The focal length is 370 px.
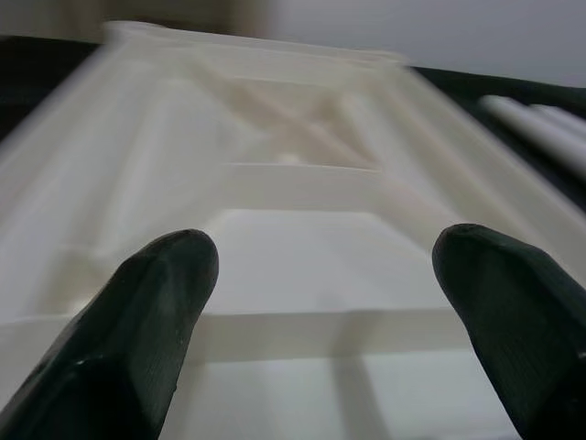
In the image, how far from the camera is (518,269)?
71mm

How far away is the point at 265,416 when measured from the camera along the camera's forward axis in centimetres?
14.1

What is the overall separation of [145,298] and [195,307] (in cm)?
2.6

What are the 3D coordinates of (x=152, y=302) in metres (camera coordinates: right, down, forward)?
(-0.025, 0.015, 0.065)

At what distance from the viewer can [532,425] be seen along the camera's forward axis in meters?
0.066

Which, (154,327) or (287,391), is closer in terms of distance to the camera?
(154,327)

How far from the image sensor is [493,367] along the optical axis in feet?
0.254

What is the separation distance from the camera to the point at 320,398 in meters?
0.150

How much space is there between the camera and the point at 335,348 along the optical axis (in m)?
0.171

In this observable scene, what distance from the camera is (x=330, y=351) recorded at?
17.0 cm

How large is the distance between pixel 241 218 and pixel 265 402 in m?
0.121

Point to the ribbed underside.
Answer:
[302, 183]

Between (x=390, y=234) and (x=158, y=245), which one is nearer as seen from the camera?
(x=158, y=245)

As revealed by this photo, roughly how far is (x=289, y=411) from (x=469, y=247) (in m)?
0.099

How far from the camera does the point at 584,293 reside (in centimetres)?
6.4

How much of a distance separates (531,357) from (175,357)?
6.9 centimetres

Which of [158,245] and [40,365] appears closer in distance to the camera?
[40,365]

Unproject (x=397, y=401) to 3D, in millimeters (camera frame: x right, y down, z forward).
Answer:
(42, 73, 149)
